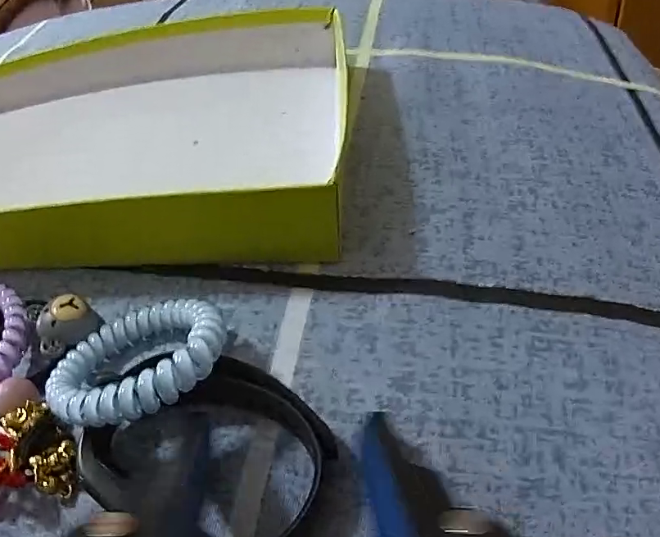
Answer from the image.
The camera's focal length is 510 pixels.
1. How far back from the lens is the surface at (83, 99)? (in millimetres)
258 millimetres.
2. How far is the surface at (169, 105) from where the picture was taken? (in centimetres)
24.0 centimetres.
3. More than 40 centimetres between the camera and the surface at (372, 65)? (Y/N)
N.
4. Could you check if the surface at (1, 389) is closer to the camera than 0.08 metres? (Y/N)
N.
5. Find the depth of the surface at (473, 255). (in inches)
6.5 inches.
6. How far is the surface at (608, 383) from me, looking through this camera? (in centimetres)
12.9 centimetres.
